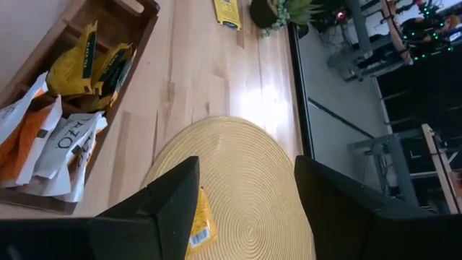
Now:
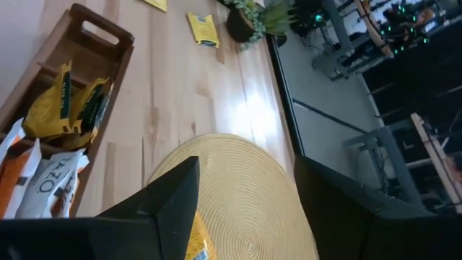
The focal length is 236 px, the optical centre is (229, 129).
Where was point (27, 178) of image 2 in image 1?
[48, 132]
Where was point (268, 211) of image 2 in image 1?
[272, 200]
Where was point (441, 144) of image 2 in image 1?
[448, 158]
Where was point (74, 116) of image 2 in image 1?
[96, 78]
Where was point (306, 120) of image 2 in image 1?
[316, 118]
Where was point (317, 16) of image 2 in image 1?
[339, 14]
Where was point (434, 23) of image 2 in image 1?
[459, 33]
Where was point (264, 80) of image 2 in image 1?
[281, 69]
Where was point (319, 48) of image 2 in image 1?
[337, 46]
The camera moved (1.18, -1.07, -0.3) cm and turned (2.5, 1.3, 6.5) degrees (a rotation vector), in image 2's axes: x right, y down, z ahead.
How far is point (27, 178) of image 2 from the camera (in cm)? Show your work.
In image 1: (48, 132)
Lens distortion: small
Without the rotation = (48, 132) rotated by (-2.5, -1.3, -6.5) degrees = (41, 164)
Disparity in x = 41 - 27 = 14 px
Pixels from centre = 41 - 229 = -188 px
Depth = (focal length × move right - pixels from centre × move ahead) / disparity = (236 × 1.18 - (-188) × (-0.3)) / 14 = (278.48 - 56.4) / 14 = 222.08 / 14 = 15.9 cm
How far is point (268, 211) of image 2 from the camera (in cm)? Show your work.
In image 1: (272, 200)
Lens distortion: small
Without the rotation = (272, 200) rotated by (-2.5, -1.3, -6.5) degrees = (275, 206)
Disparity in x = 275 - 268 = 7 px, too small to triangulate
Depth by eye ≈ 42.1 cm
